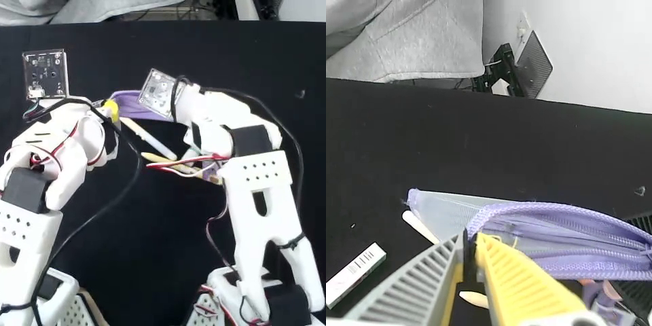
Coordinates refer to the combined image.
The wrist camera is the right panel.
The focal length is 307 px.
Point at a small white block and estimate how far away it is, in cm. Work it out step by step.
Position in the image: (351, 274)
Edges: (344, 266), (359, 283)
Apparent span = √((359 - 344)² + (283 - 266)²) = 23 px
Physical span ≈ 1.9 cm
Distance from the camera = focal length × physical span / apparent span = 307 × 1.9 / 23 = 25.4 cm
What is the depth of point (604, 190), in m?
0.430
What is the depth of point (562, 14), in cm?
103.2
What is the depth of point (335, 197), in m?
0.313
